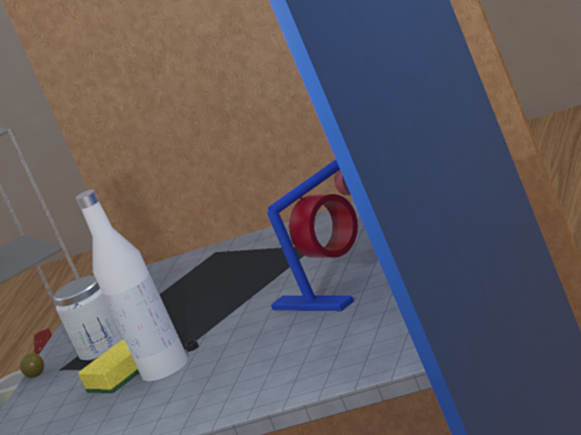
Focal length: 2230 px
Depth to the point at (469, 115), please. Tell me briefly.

3.53 m, roughly.

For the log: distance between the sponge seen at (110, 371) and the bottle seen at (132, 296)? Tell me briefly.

Close to 0.14 m.

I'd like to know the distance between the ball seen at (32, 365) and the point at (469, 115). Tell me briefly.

About 0.81 m, straight-line.

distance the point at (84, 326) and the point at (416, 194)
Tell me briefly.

Around 0.68 m, point to point.

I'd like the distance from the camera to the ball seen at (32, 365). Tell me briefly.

I'd estimate 3.57 m.

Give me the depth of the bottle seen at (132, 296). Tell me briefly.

Depth: 3.32 m.

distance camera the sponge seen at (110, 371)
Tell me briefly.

3.38 m from the camera.

